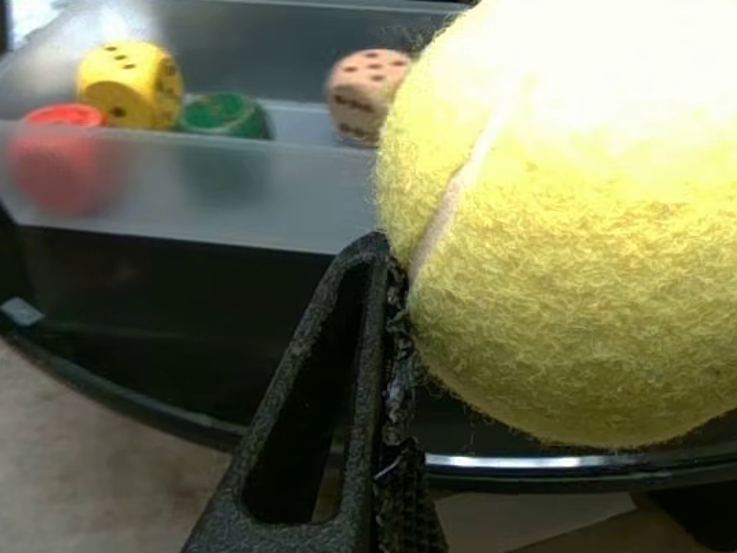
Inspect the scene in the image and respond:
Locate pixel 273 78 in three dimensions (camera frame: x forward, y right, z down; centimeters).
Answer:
(62.6, -6.1, -13.5)

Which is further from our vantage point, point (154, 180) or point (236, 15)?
point (236, 15)

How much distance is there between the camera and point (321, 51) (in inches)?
23.66

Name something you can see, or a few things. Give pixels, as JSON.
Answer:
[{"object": "tennis ball", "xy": [608, 198]}]

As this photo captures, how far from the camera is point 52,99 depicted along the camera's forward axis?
1.934 feet

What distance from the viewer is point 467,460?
39.0cm

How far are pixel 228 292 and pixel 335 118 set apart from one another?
0.476 ft

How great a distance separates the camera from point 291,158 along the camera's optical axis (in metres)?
0.458

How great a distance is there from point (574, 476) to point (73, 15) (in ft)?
1.431

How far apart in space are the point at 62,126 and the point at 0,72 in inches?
3.50

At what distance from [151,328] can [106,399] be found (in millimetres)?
44

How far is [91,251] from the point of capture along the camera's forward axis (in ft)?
1.765

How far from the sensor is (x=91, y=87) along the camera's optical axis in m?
0.587

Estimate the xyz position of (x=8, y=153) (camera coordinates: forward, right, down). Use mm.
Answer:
(518, -189, -67)

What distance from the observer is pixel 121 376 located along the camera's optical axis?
0.459 m

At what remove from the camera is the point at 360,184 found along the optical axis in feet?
1.506
